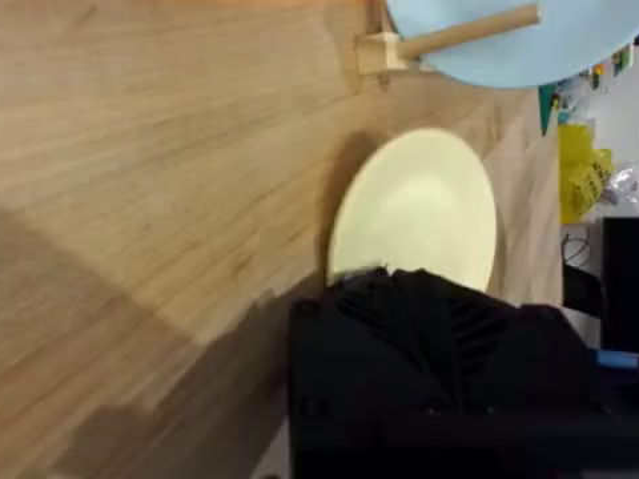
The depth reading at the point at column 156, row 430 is 121 mm.
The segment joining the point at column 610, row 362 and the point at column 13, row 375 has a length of 2616 mm.
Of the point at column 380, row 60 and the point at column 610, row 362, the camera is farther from the point at column 610, row 362.
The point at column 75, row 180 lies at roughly 101 mm from the camera.
